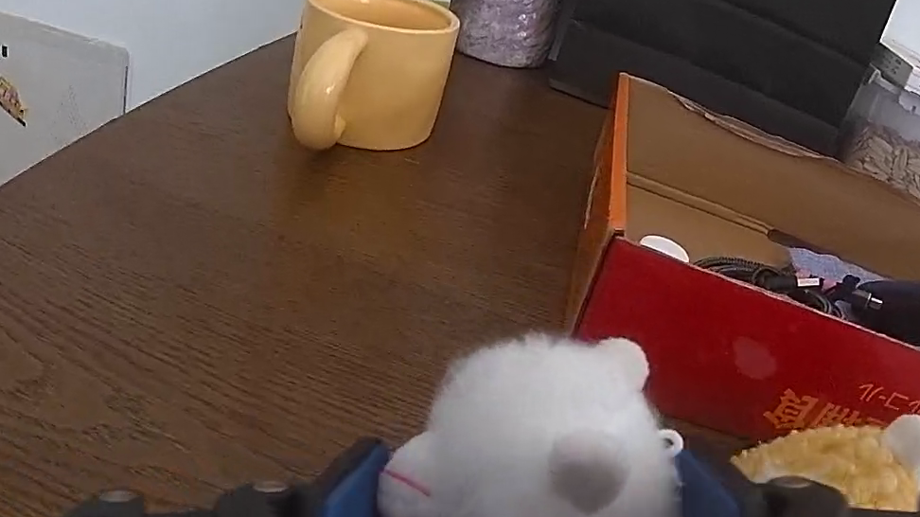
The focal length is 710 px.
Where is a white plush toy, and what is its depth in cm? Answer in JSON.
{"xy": [539, 469], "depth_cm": 12.3}
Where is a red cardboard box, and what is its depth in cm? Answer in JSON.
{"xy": [745, 363], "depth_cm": 26.1}
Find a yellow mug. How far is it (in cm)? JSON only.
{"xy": [372, 59], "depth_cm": 36.5}
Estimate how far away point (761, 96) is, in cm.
57.3
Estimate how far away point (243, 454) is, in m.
0.21
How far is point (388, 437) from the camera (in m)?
0.23
